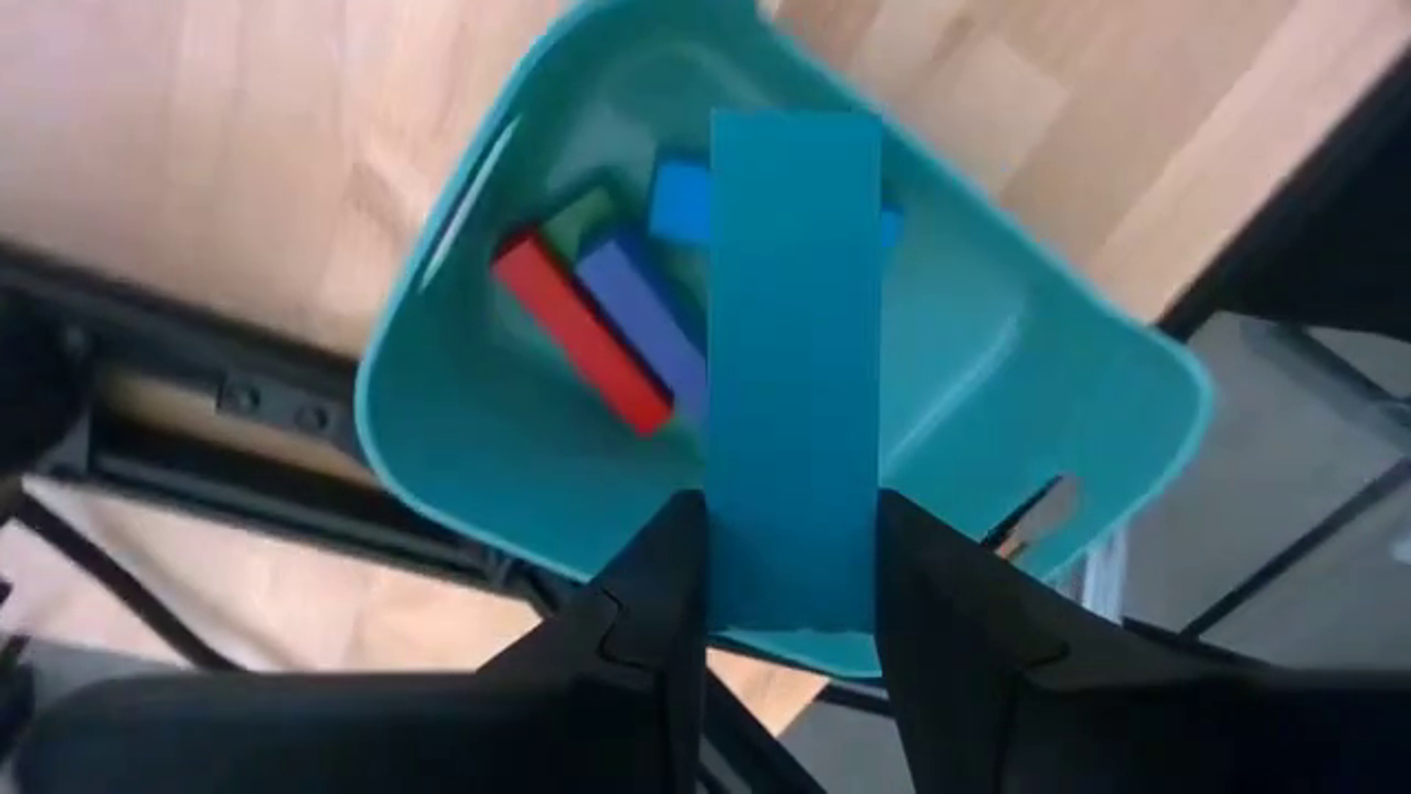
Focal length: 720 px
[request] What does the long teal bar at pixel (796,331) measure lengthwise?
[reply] Roughly 2.6 inches at its longest.
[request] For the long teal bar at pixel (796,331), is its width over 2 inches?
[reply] No
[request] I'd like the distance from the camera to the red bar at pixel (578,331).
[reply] 8.8 inches, roughly.
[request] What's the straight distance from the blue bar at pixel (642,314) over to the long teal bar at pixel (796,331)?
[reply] roughly 5.3 inches
